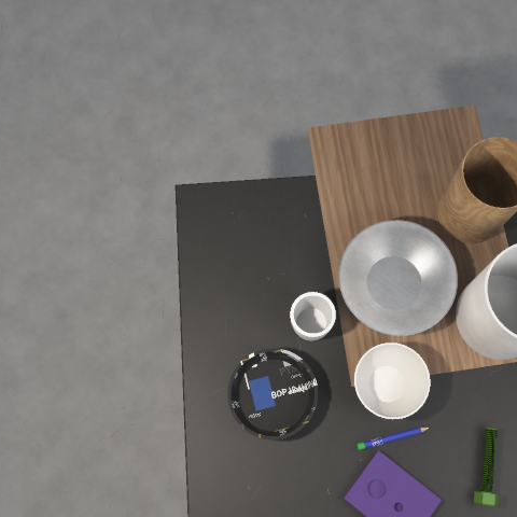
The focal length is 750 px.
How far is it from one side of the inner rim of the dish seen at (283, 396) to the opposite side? 4 inches
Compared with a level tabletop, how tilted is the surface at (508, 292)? 0 deg
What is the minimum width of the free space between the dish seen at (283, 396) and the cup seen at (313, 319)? 1 inch
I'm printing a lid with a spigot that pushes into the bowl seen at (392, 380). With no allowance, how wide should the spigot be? 3 inches
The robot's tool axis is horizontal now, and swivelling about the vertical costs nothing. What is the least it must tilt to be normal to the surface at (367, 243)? 48 deg
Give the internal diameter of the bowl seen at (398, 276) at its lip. 6 inches
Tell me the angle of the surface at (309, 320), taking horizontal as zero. 0 deg
